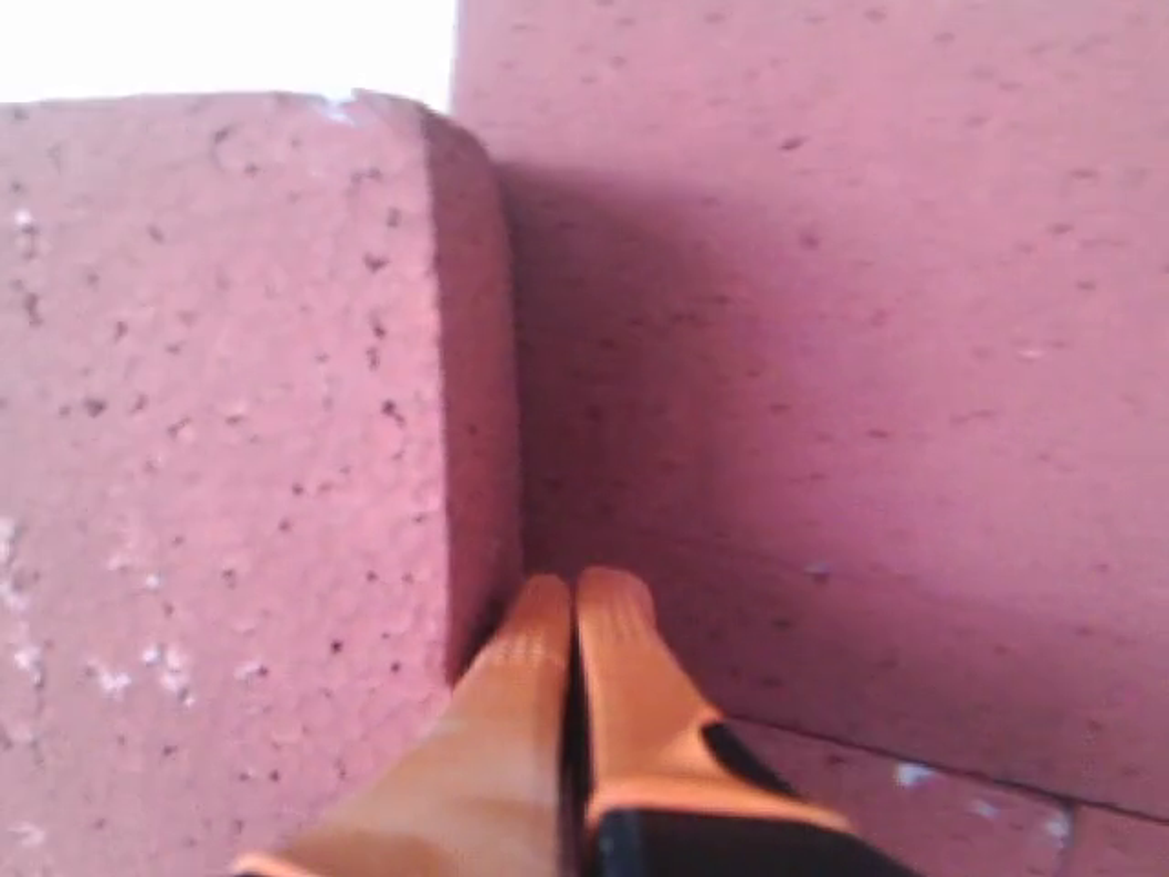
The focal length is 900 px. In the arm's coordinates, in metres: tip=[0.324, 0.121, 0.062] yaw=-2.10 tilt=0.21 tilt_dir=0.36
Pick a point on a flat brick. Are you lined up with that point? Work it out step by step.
Flat brick: pixel (841, 366)
Going straight down, the gripper lands at: (603, 557)
Offset right in the picture ≈ 0.035 m
Offset up in the picture ≈ 0.033 m
Picture right, in the arm's axes = (cos(yaw), sin(yaw)) = (cos(-2.10), sin(-2.10)) = (-0.505, -0.863)
Picture up, in the arm's axes = (-sin(yaw), cos(yaw)) = (0.863, -0.505)
Move = offset right × picture right + offset up × picture up = 0.035 × (-0.505, -0.863) + 0.033 × (0.863, -0.505) = (0.011, -0.047) m
New position = tip + move = (0.324, 0.121) + (0.011, -0.047) = (0.335, 0.074) m
Length of the move = √(0.011² + (-0.047)²) = 0.048 m
Lined up (within 0.02 m)? 0.048 ≥ 0.02, so no
